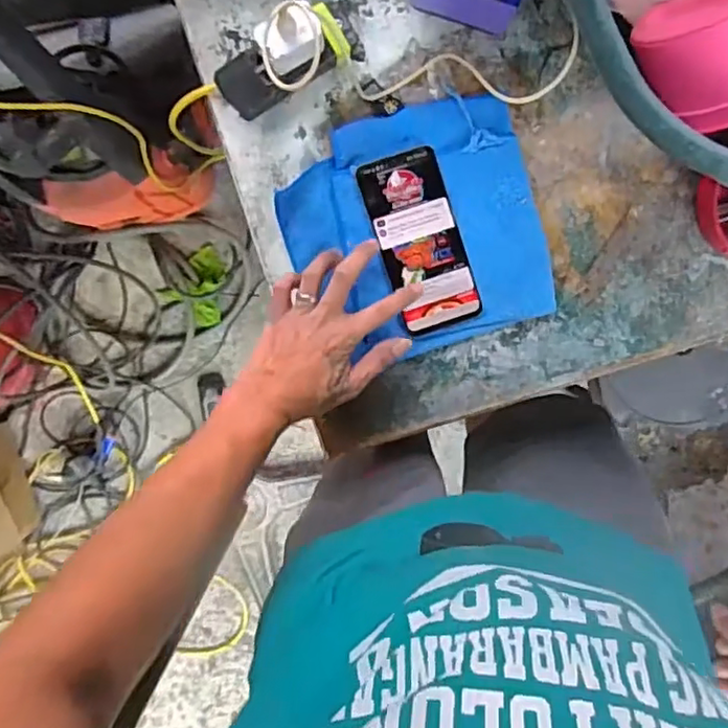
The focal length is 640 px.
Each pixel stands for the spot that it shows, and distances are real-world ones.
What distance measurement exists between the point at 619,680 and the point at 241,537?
1191 mm

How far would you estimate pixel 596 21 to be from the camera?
0.410 meters

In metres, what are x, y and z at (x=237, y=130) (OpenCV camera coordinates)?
(-0.112, -0.214, 0.573)

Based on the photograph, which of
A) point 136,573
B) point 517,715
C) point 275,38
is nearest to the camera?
point 517,715

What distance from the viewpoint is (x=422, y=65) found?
0.567 m

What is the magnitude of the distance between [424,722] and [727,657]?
49.0cm

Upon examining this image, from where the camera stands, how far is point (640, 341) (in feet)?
2.006

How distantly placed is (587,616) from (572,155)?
42.4 centimetres

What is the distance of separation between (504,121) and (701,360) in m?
0.573

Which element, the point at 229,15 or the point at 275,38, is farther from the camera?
the point at 229,15

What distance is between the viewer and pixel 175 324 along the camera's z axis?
1367 millimetres

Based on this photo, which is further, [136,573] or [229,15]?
[229,15]

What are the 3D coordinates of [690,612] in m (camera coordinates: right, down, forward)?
(0.262, 0.195, 0.507)

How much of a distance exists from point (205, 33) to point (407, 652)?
0.526m

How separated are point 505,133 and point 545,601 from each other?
0.410 meters

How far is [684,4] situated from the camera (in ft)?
1.583

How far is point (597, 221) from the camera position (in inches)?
23.48

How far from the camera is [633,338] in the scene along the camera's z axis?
61.1 centimetres

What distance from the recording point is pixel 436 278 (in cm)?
58.7

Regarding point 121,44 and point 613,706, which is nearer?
point 613,706

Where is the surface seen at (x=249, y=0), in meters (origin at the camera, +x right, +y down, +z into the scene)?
(-0.102, -0.330, 0.560)

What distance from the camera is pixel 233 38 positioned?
1.856ft

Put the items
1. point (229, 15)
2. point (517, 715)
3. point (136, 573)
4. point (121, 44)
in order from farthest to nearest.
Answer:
point (121, 44)
point (229, 15)
point (136, 573)
point (517, 715)
